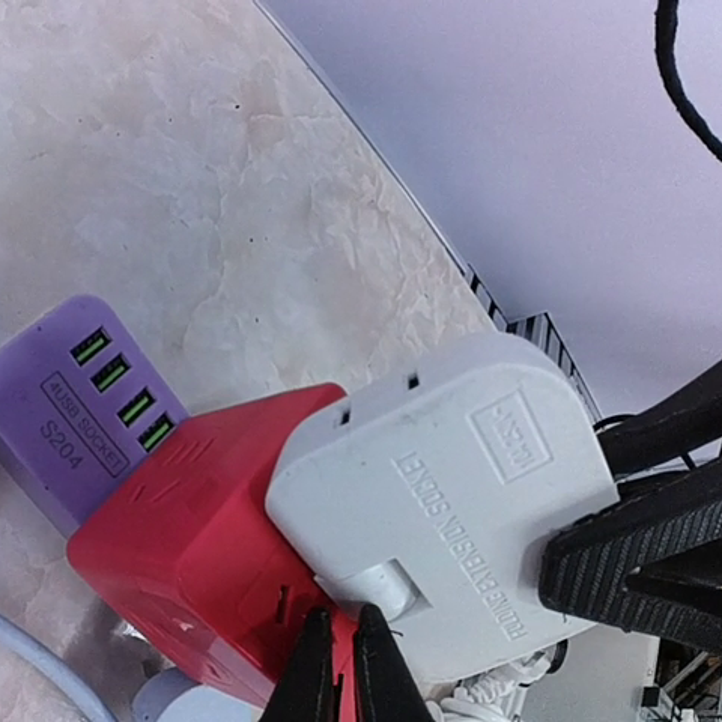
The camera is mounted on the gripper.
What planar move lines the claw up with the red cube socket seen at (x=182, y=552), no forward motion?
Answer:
0.027 m to the left; 0.021 m up
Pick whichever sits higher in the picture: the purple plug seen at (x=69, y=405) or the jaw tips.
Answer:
the purple plug seen at (x=69, y=405)
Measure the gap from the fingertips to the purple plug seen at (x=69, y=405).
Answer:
about 0.090 m
